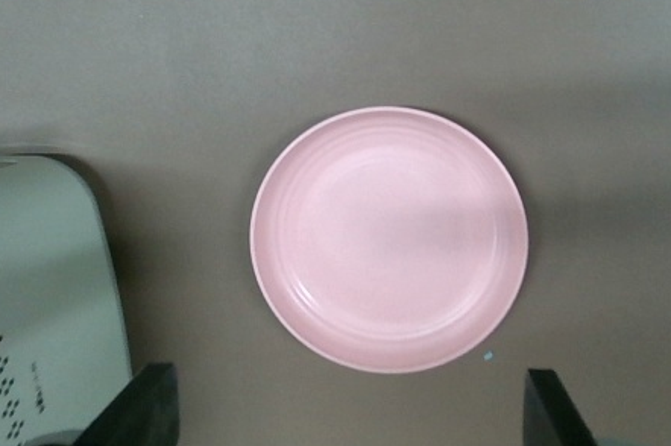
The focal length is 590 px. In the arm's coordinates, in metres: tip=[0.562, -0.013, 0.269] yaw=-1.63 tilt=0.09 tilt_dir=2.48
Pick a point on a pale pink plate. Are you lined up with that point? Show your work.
Pale pink plate: pixel (389, 238)
Going straight down, the gripper lands at: (393, 202)
Gap right in the picture ≈ -0.003 m
Gap up in the picture ≈ -0.027 m
Picture right, in the arm's axes = (cos(yaw), sin(yaw)) = (cos(-1.63), sin(-1.63)) = (-0.059, -0.998)
Picture up, in the arm's axes = (-sin(yaw), cos(yaw)) = (0.998, -0.059)
Move = gap right * picture right + gap up * picture up = -0.003 * (-0.059, -0.998) + (-0.027) * (0.998, -0.059) = (-0.027, 0.005) m
Target = tip + move = (0.562, -0.013) + (-0.027, 0.005) = (0.535, -0.008) m
Length of the move = sqrt((-0.027)^2 + 0.005^2) = 0.027 m
Lined up (within 0.02 m)? 0.027 >= 0.02, so no
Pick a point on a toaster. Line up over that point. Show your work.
Toaster: pixel (11, 322)
Going straight down, the gripper lands at: (393, 202)
Gap right in the picture ≈ -0.212 m
Gap up in the picture ≈ -0.043 m
Picture right, in the arm's axes = (cos(yaw), sin(yaw)) = (cos(-1.63), sin(-1.63)) = (-0.059, -0.998)
Picture up, in the arm's axes = (-sin(yaw), cos(yaw)) = (0.998, -0.059)
Move = gap right * picture right + gap up * picture up = -0.212 * (-0.059, -0.998) + (-0.043) * (0.998, -0.059) = (-0.030, 0.214) m
Target = tip + move = (0.562, -0.013) + (-0.030, 0.214) = (0.532, 0.201) m
Length of the move = sqrt((-0.030)^2 + 0.214^2) = 0.216 m
Already lined up (within 0.02 m)? 0.216 >= 0.02, so no
